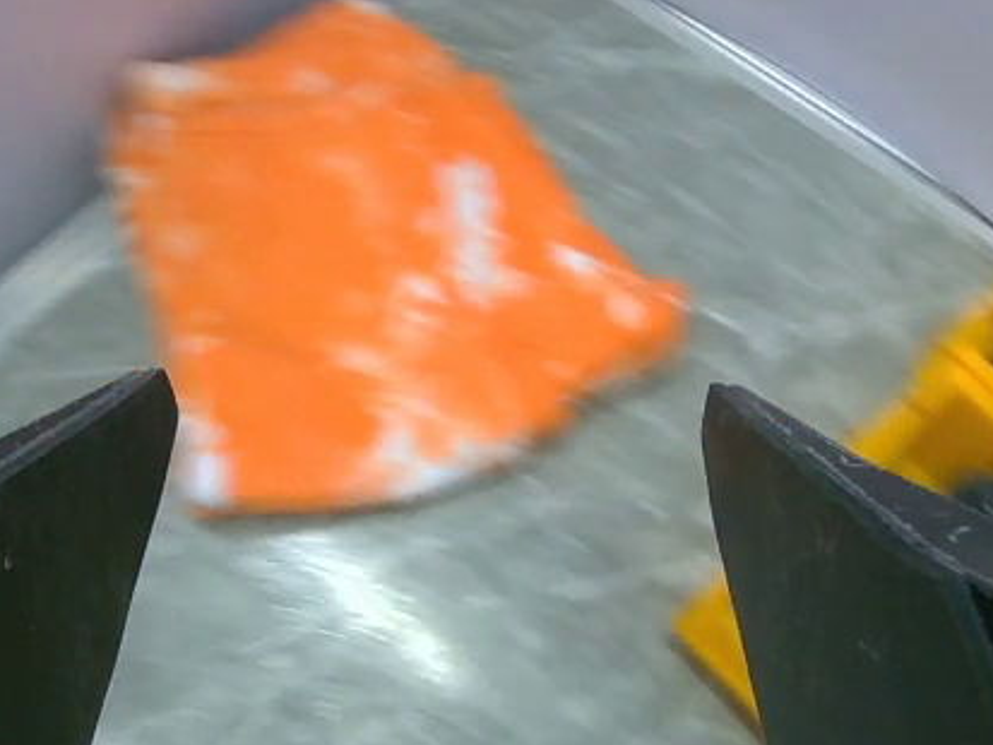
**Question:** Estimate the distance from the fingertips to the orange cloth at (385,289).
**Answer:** Approx. 35.2cm.

